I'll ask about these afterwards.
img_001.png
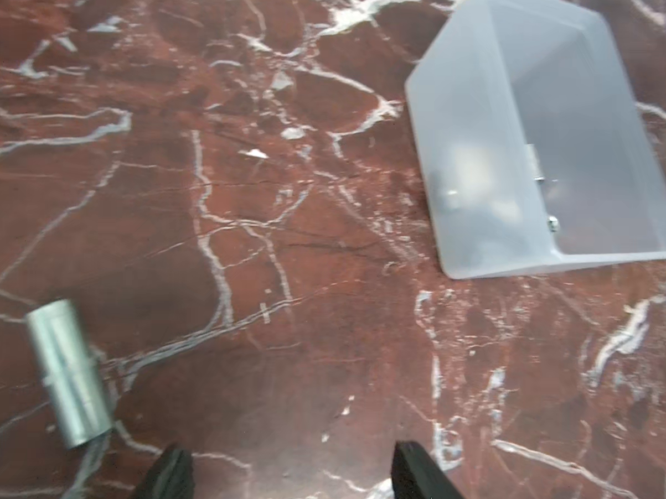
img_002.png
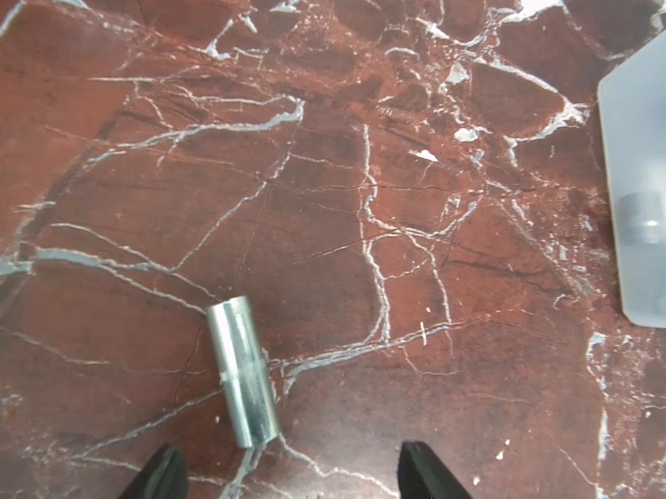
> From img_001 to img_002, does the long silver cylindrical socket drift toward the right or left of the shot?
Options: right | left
right
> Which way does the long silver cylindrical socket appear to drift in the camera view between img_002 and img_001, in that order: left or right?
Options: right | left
left
